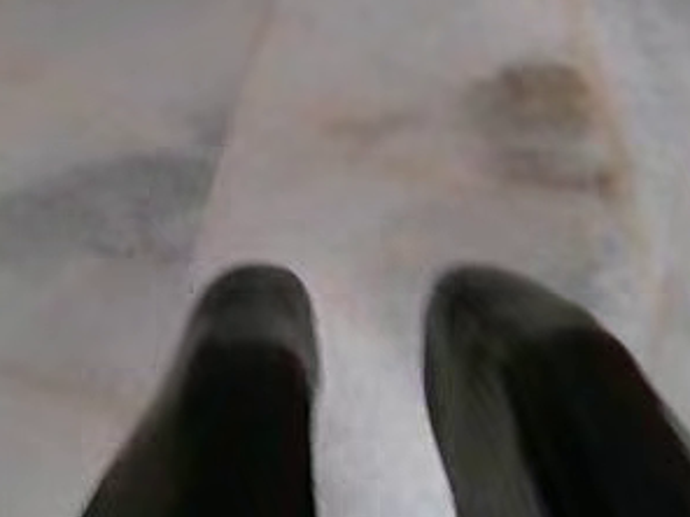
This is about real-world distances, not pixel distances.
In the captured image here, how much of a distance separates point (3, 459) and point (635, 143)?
19.81 inches

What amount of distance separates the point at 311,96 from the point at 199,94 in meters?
0.083

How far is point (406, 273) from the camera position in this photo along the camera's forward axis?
0.677m

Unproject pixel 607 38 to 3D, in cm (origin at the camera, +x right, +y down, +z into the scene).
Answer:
(19.0, -16.2, 71.2)

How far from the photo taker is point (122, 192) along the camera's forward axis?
674 millimetres

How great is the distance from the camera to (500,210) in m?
0.687

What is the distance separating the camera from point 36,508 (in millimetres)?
636

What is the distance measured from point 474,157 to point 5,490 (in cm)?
40.8

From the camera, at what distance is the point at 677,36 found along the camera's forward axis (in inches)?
28.18

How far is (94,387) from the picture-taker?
2.133 feet

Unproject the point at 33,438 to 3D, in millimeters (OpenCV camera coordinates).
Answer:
(-219, 127, 643)

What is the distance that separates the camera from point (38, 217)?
0.669 meters

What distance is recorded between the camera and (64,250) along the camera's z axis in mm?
665

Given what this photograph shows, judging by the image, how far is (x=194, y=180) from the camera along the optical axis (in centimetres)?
67.8

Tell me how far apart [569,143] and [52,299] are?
0.389 meters

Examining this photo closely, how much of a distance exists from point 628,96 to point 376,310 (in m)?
0.241

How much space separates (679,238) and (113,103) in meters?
0.419

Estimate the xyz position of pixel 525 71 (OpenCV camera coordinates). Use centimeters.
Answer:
(13.0, -13.7, 70.5)
